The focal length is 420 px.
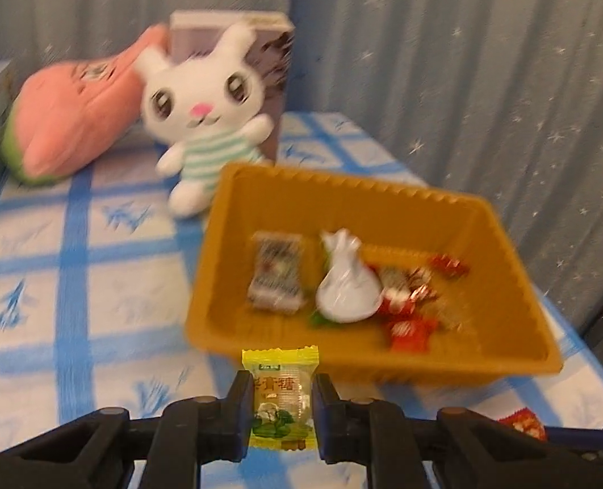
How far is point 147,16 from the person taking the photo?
597 millimetres

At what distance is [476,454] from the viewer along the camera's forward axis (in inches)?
2.78

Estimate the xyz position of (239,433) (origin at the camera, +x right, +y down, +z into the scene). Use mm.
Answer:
(-14, 44, 91)

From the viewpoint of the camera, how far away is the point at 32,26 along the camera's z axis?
0.537 meters

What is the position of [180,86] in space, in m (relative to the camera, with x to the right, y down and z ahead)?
(-0.114, -0.154, 0.378)

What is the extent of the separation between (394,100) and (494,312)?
484 millimetres

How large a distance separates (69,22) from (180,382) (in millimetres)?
612

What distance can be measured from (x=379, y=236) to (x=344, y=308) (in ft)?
0.406

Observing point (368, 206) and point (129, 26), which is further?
point (129, 26)

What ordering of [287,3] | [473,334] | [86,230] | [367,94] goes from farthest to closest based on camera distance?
[367,94] → [287,3] → [86,230] → [473,334]

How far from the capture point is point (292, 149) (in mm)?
590

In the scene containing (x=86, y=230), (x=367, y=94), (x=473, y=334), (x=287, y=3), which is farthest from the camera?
(x=367, y=94)

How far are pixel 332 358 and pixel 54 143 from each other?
350mm

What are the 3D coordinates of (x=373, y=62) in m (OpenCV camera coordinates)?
(0.128, -0.322, 0.693)

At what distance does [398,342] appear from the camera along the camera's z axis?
1.020 feet

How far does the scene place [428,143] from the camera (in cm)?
78.6

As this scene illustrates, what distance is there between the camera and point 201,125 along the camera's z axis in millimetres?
390

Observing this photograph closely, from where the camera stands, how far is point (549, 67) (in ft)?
2.356

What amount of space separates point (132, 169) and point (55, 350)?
27.7cm

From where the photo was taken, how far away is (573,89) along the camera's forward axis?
751 mm

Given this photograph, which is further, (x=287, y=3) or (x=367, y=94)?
(x=367, y=94)

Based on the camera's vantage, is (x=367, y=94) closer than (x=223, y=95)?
No

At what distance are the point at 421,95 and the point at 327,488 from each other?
0.684 m
